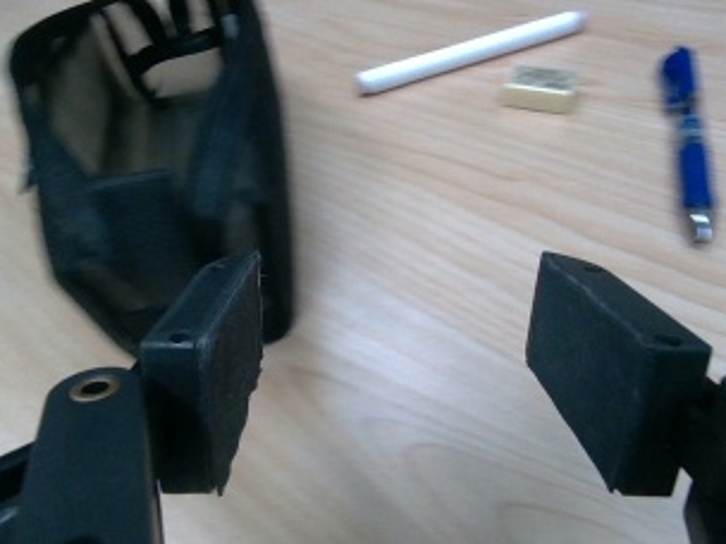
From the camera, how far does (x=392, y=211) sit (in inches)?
8.80

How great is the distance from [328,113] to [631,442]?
0.787 feet

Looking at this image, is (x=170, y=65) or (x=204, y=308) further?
(x=170, y=65)

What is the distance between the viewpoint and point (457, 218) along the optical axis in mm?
217

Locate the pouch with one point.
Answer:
[151,163]

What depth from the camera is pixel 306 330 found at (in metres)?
0.186

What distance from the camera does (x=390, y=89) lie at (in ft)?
0.951

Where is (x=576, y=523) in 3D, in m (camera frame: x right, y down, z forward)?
(0.056, 0.067, 0.139)

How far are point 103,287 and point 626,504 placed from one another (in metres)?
0.155

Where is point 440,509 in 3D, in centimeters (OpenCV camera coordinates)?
(2.1, 6.5, 14.3)

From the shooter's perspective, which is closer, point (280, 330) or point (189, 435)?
point (189, 435)

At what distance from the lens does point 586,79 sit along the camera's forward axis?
0.280m

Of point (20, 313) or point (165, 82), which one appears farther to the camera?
point (165, 82)

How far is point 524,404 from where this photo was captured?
0.162m

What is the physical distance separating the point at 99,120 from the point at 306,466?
0.639 feet

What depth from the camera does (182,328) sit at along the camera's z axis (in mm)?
72

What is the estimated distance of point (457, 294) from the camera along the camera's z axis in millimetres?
191

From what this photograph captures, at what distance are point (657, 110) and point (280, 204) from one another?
199mm
